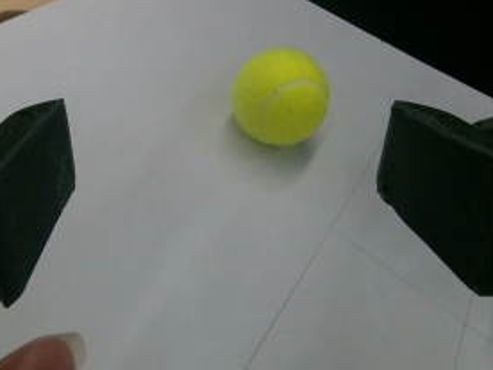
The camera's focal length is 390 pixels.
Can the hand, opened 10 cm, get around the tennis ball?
yes
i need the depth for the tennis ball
24.1 cm
